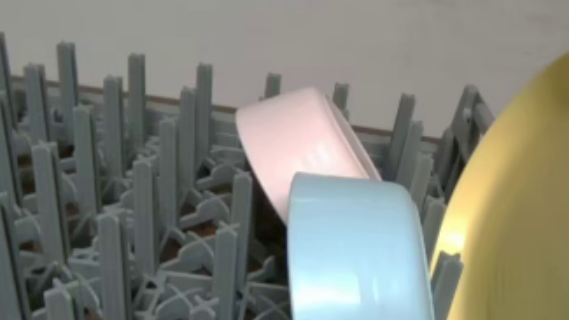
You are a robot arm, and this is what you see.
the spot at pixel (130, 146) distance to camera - 48 centimeters
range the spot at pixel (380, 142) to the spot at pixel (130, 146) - 21 centimeters
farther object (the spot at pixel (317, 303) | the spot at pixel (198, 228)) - The spot at pixel (198, 228)
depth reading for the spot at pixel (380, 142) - 51 centimeters
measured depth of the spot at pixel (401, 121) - 44 centimeters
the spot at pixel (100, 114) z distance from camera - 45 centimeters
